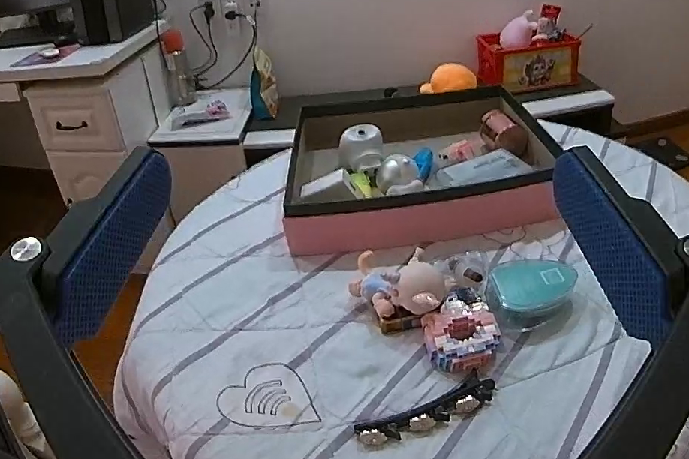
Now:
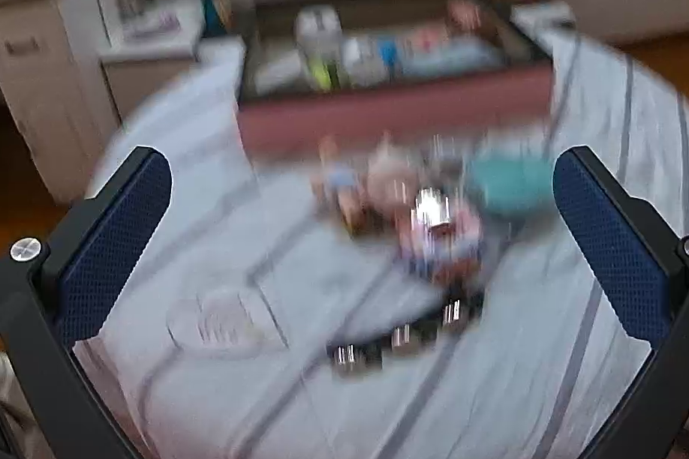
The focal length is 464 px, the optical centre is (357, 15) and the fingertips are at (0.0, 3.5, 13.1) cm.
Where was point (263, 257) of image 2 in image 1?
[303, 349]
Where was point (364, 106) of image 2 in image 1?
[400, 213]
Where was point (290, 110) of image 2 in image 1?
[332, 217]
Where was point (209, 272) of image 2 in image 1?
[256, 362]
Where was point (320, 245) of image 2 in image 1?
[355, 340]
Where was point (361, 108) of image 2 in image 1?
[397, 215]
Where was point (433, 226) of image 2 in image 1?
[454, 320]
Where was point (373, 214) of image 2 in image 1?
[403, 315]
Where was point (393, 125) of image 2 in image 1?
[426, 237]
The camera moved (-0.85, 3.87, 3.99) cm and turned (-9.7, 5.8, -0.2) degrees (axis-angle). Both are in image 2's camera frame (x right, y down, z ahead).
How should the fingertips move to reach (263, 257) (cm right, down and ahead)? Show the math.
Match in image 1: (303, 349)
Lens distortion: too large to triangulate
Depth by eye ≈ 27.1 cm
Right of the camera ≈ -6.2 cm
Down from the camera ≈ 15.9 cm
Offset = (right, down, depth) - fingertips = (-6.2, 15.9, 27.1) - (0.0, 3.5, 13.1) = (-6.2, 12.4, 14.0) cm
Is that point where the fingertips would close? no
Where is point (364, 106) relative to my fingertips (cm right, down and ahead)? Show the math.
Match in image 1: (400, 213)
Lens distortion: too large to triangulate
Depth by eye ≈ 38.1 cm
Right of the camera = (x - centre x) * depth / focal length = (364 - 357) * 38.1 / 464 = 0.6 cm
Down from the camera = (y - centre y) * depth / focal length = (106 - 15) * 38.1 / 464 = 7.5 cm
Offset = (right, down, depth) - fingertips = (0.6, 7.5, 38.1) - (0.0, 3.5, 13.1) = (0.6, 4.0, 25.0) cm
Is that point where the fingertips would close? no
